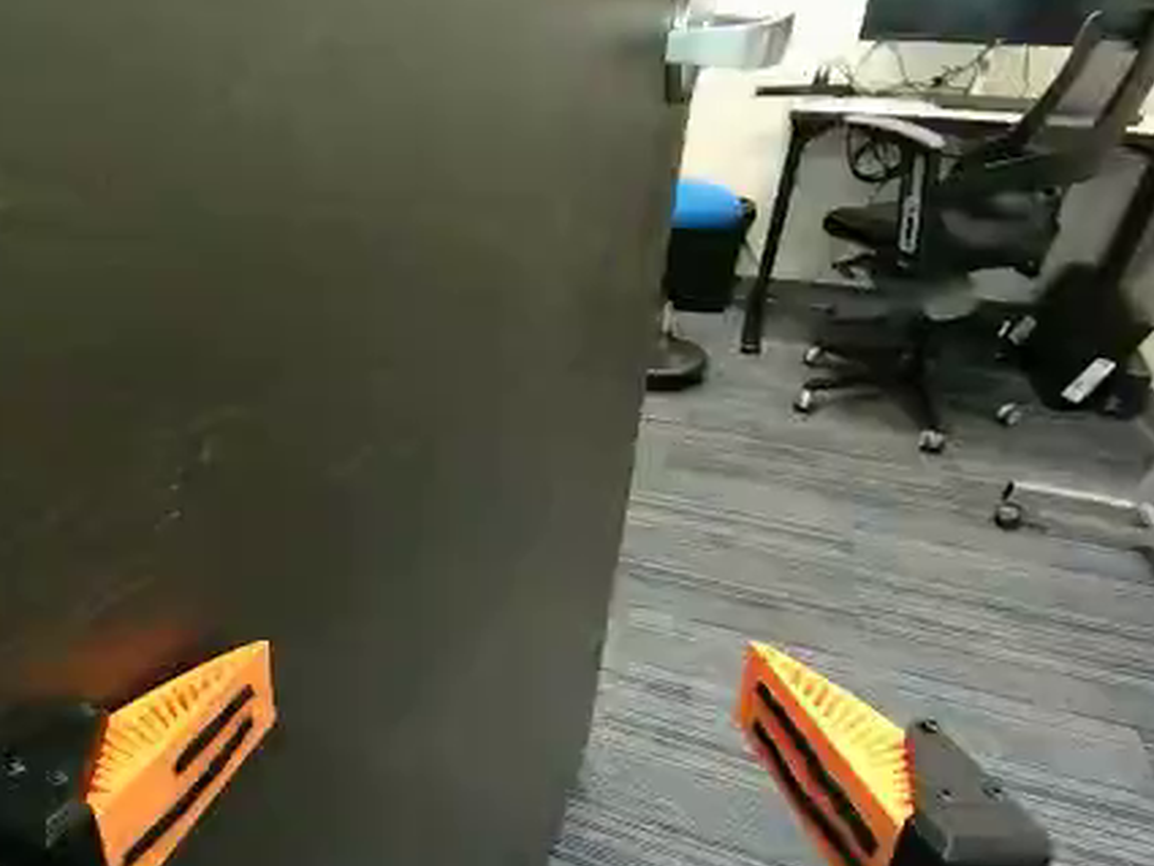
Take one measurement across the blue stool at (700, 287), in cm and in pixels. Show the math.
True span ≈ 60.5 cm
Endpoints: (684, 386), (717, 186)
Apparent span = √((717 - 684)² + (386 - 186)²) = 203 px
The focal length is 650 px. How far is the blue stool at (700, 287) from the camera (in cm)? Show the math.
Distance from the camera = focal length × true span / apparent span = 650 × 60.5 / 203 = 193.7 cm
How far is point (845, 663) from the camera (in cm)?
125.1
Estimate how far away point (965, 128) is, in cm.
182.2
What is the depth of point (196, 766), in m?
0.157
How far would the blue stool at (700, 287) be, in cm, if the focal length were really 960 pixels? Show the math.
Distance from the camera = focal length × true span / apparent span = 960 × 60.5 / 203 = 286.1 cm
